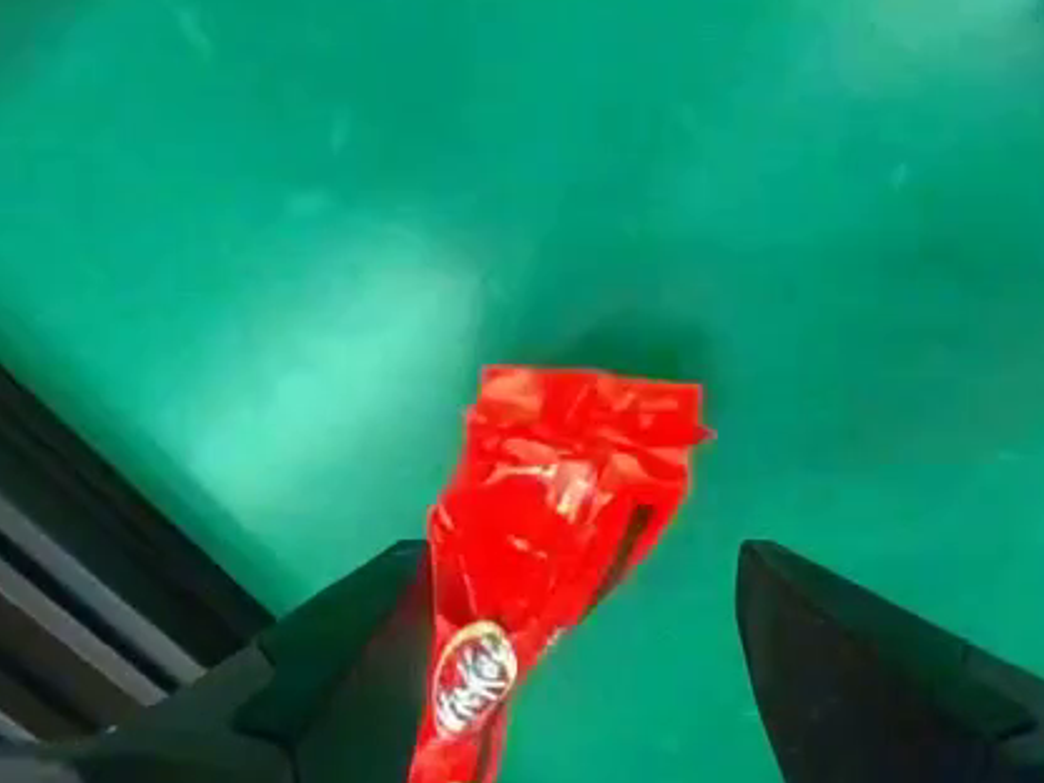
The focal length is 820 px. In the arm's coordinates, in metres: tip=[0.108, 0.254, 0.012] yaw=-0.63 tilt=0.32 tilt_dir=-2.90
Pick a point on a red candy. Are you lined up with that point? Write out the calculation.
Red candy: pixel (543, 525)
Going straight down, the gripper lands at: (597, 583)
Gap right in the image ≈ -0.007 m
Gap up in the image ≈ 0.011 m
Image right, in the arm's axes = (cos(yaw), sin(yaw)) = (cos(-0.63), sin(-0.63)) = (0.808, -0.589)
Image up, in the arm's axes = (-sin(yaw), cos(yaw)) = (0.589, 0.808)
Move = gap right * image right + gap up * image up = -0.007 * (0.808, -0.589) + 0.011 * (0.589, 0.808) = (0.001, 0.013) m
Goal = tip + move = (0.108, 0.254) + (0.001, 0.013) = (0.109, 0.267) m
Distance to move = sqrt(0.001^2 + 0.013^2) = 0.013 m
Lined up (within 0.02 m)? 0.013 < 0.02, so yes
